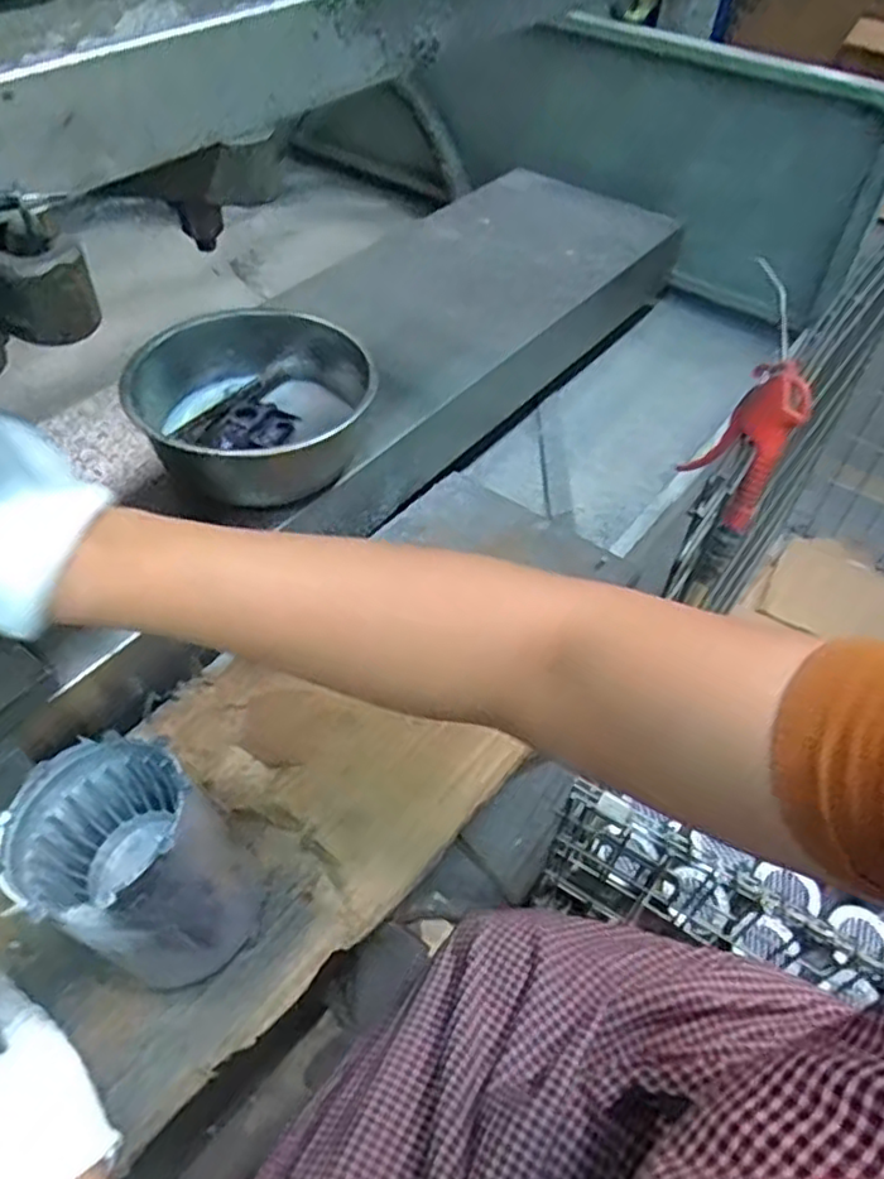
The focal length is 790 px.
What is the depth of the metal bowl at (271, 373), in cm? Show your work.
Endpoints: (118, 389), (377, 389)
Actual span ≈ 20.8 cm
Span in the image = 377 − 118 = 259 px
Distance from the camera = focal length × actual span ÷ span in the image = 790 × 20.8 ÷ 259 = 63.4 cm
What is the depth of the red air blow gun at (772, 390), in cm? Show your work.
Endpoints: (765, 258), (684, 473)
Actual span ≈ 19.0 cm
Span in the image = √((765 − 684)² + (473 − 258)²) = 230 px
Distance from the camera = focal length × actual span ÷ span in the image = 790 × 19.0 ÷ 230 = 65.3 cm
